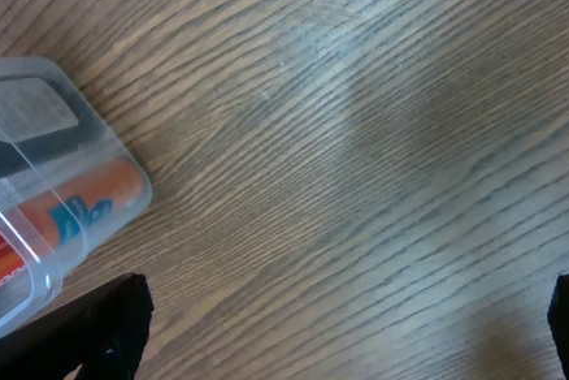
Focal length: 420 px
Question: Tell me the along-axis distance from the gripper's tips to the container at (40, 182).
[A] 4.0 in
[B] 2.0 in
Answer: A

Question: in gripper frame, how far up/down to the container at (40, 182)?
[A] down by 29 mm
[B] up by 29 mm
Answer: A

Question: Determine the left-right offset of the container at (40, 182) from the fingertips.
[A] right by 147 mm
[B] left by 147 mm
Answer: B

